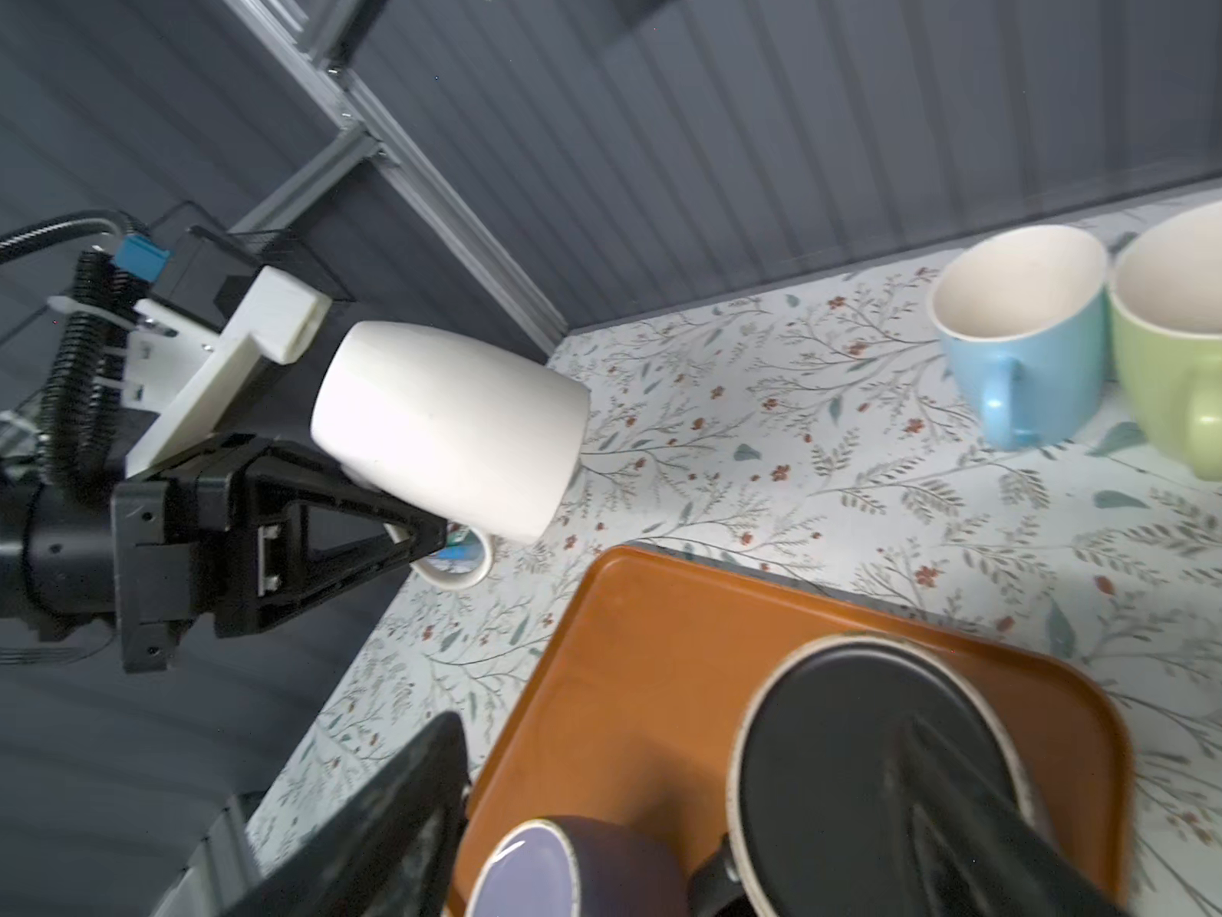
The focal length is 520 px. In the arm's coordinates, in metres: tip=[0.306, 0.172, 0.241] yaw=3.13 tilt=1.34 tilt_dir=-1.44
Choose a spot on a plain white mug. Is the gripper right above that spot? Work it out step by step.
Plain white mug: at (452, 427)
Where the gripper would land: (867, 868)
Gap right in the picture ~ -0.096 m
Gap up in the picture ~ 0.128 m
Picture right, in the arm's axes = (cos(yaw), sin(yaw)) = (cos(3.13), sin(3.13)) = (-1.000, 0.012)
Picture up, in the arm's axes = (-sin(yaw), cos(yaw)) = (-0.012, -1.000)
Move = gap right * picture right + gap up * picture up = -0.096 * (-1.000, 0.012) + 0.128 * (-0.012, -1.000) = (0.094, -0.129) m
Target = tip + move = (0.306, 0.172) + (0.094, -0.129) = (0.400, 0.043) m
Distance to move = sqrt(0.094**2 + (-0.129)**2) = 0.160 m
Lined up (within 0.02 m)? 0.160 >= 0.02, so no
